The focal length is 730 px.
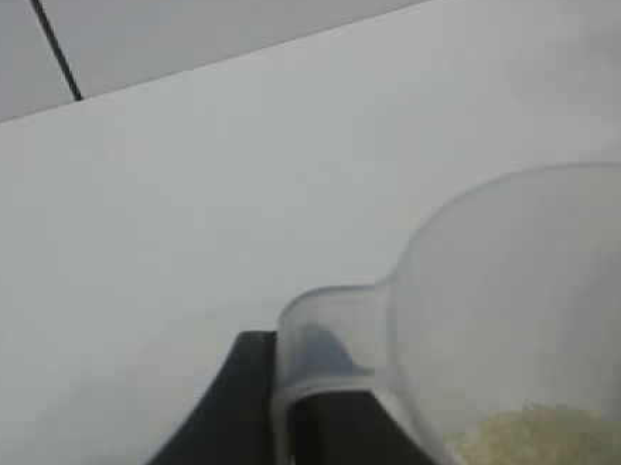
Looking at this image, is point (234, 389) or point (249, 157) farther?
point (249, 157)

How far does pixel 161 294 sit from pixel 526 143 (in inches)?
5.54

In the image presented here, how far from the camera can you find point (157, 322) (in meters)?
0.236

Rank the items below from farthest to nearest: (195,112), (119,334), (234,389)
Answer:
(195,112), (119,334), (234,389)

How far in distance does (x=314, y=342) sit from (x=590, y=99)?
208mm

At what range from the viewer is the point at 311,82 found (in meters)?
0.323

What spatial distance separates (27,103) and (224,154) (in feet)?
0.351

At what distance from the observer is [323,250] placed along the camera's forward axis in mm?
246

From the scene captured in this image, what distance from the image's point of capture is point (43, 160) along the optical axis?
314mm

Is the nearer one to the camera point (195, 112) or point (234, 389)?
point (234, 389)

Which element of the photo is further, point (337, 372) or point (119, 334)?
point (119, 334)

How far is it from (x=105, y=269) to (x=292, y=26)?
15.4cm

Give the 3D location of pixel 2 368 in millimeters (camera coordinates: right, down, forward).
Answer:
(-98, 43, 234)

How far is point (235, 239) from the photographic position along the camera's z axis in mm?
258

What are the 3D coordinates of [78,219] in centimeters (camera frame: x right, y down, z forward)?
(-9.0, -0.5, 28.2)

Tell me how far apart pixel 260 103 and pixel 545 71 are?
119 millimetres

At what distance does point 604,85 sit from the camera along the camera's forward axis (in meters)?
0.285

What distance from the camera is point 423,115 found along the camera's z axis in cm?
29.2

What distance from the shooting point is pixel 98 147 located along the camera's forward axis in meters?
0.314

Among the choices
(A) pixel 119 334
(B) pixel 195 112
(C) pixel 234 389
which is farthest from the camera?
(B) pixel 195 112

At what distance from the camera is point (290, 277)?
0.786ft

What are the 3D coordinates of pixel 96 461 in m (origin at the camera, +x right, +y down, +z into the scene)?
(-0.059, 0.063, 0.203)
